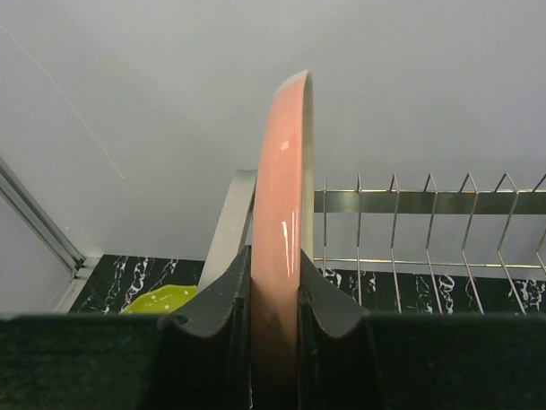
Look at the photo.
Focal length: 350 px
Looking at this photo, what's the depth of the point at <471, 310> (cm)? 59.9 cm
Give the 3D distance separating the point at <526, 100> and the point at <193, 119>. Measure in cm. 41.7 cm
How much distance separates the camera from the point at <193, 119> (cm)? 49.3 cm
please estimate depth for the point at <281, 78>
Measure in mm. 431 mm
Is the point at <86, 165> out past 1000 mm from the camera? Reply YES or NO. NO
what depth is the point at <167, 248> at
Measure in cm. 73.9 cm
